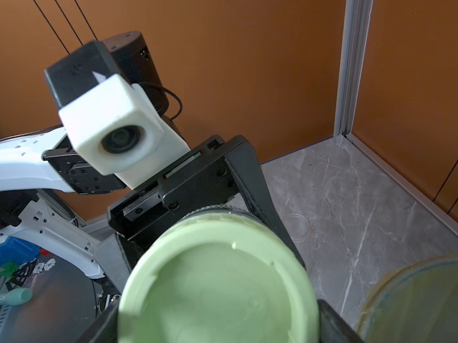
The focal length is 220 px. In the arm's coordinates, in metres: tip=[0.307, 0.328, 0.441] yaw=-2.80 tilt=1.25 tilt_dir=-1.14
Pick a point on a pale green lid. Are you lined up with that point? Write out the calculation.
Pale green lid: at (217, 308)
Spot straight below the gripper: (220, 312)
Gap right in the picture ≈ 0.001 m
Gap up in the picture ≈ 0.000 m
Picture right, in the arm's axes = (cos(yaw), sin(yaw)) = (cos(-2.80), sin(-2.80)) = (-0.942, -0.335)
Picture up, in the arm's axes = (-sin(yaw), cos(yaw)) = (0.335, -0.942)
Move = gap right × picture right + gap up × picture up = 0.001 × (-0.942, -0.335) + 0.000 × (0.335, -0.942) = (-0.001, 0.000) m
New position = tip + move = (0.307, 0.328) + (-0.001, 0.000) = (0.306, 0.328) m
Length of the move = √((-0.001)² + 0.000²) = 0.001 m
Lined up (within 0.02 m)? 0.001 < 0.02, so yes
